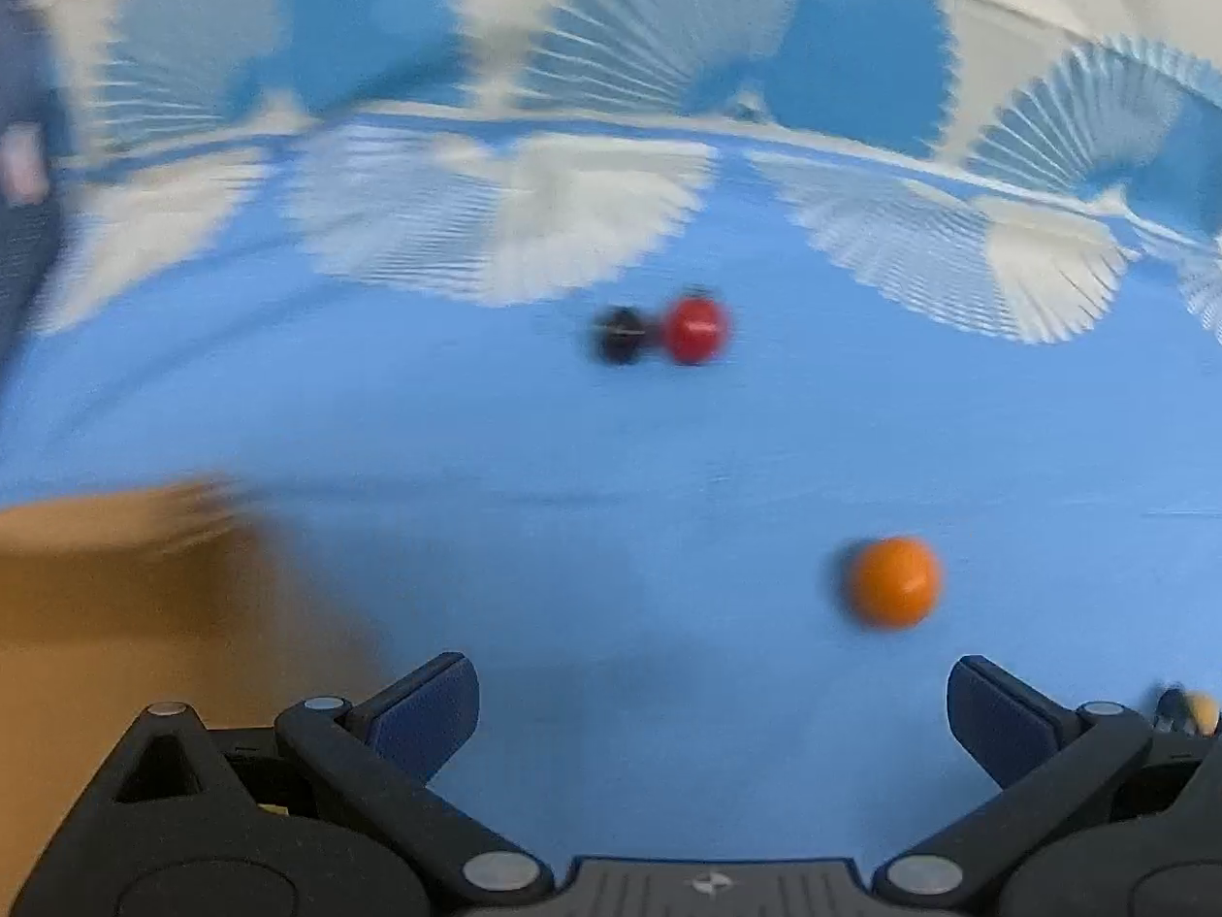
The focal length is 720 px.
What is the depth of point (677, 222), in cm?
38.3
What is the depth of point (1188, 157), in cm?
43.1
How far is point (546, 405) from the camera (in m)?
0.33
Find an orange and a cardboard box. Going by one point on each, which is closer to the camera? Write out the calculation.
Orange: at (895, 576), depth ~ 28.8 cm
Cardboard box: at (243, 642), depth ~ 22.2 cm
Depths: 22.2 < 28.8
Answer: cardboard box
